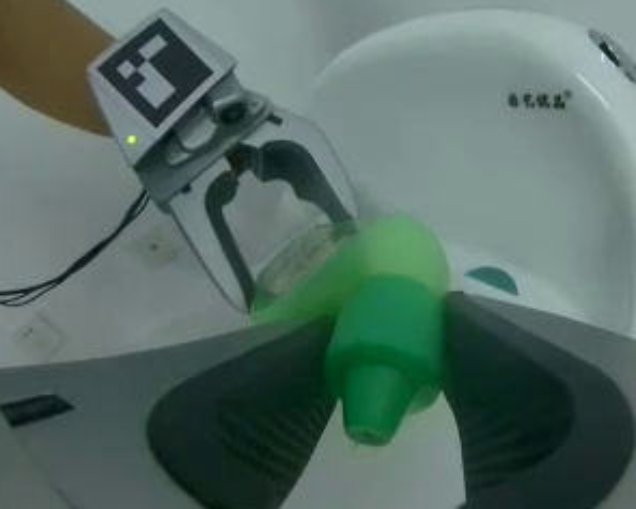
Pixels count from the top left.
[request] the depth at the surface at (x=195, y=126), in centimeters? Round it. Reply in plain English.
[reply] The surface at (x=195, y=126) is at a depth of 19 centimeters.
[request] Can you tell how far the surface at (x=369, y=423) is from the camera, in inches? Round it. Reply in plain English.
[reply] The distance between the lens and the surface at (x=369, y=423) is 4 inches.
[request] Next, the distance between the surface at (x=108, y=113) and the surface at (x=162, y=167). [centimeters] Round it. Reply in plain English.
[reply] The surface at (x=162, y=167) lies at a distance from the surface at (x=108, y=113) of about 5 centimeters.
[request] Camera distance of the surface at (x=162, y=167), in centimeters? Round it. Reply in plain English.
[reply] The surface at (x=162, y=167) is at a depth of 20 centimeters.
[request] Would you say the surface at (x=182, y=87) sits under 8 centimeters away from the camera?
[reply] No.
